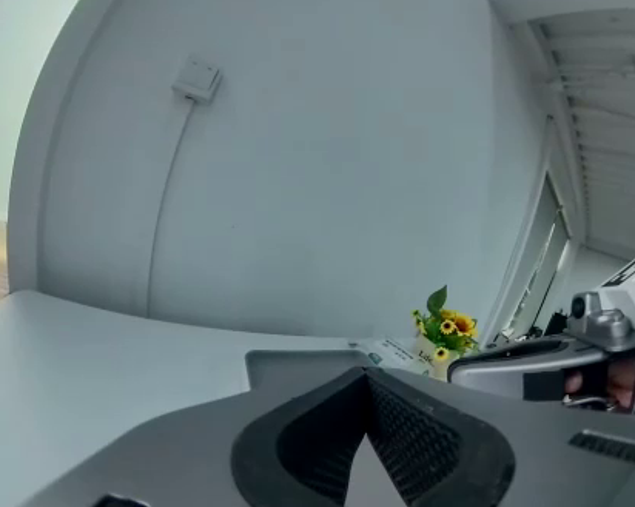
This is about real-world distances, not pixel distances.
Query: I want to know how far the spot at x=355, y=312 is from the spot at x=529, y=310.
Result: 373.6 cm
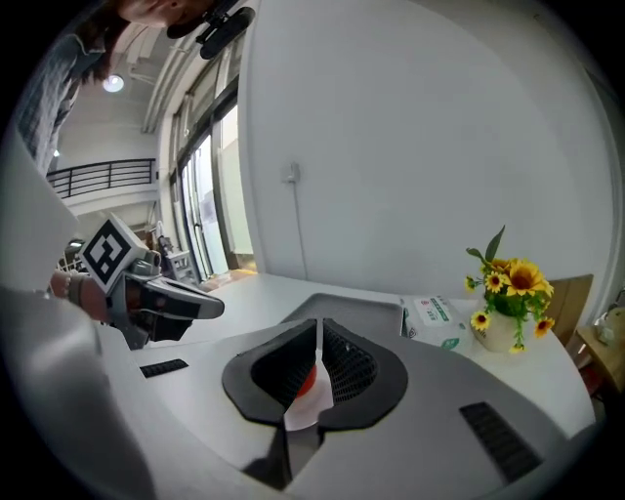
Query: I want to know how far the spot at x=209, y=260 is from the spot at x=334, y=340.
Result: 259.7 cm
